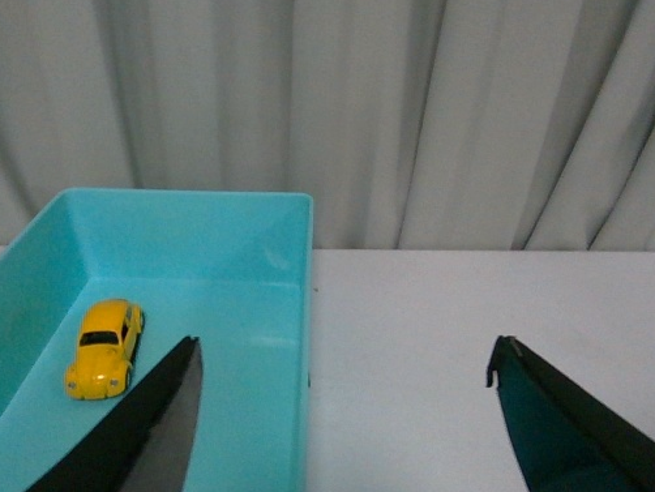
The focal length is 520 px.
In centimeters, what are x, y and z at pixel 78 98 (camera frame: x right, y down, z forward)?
(-22.9, -13.6, 46.0)

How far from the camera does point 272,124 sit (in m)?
0.51

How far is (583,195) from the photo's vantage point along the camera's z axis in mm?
561

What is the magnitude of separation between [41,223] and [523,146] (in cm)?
45.8

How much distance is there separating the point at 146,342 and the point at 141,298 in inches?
2.59

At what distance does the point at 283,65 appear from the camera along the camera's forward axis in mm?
474

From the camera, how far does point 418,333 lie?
48.8cm

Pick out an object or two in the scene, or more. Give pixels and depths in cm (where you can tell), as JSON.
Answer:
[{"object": "grey curtain", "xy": [397, 67], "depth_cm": 47.1}, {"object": "teal tray", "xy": [268, 219], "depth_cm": 49.1}, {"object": "white tabletop", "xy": [488, 342]}, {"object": "beetle", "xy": [106, 350], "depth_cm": 39.4}]

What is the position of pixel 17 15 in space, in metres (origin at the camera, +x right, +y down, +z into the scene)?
(-0.271, -0.202, 0.430)

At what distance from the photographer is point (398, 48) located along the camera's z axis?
0.46m

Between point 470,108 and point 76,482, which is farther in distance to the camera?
point 470,108

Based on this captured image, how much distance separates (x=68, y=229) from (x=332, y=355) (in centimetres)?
28.0

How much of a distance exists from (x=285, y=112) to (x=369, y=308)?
0.21m

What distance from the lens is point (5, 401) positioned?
38.6cm

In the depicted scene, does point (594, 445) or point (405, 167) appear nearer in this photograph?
point (594, 445)

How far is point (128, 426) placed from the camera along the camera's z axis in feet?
0.24

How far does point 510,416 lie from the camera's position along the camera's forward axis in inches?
3.80

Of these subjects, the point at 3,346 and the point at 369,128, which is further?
the point at 369,128
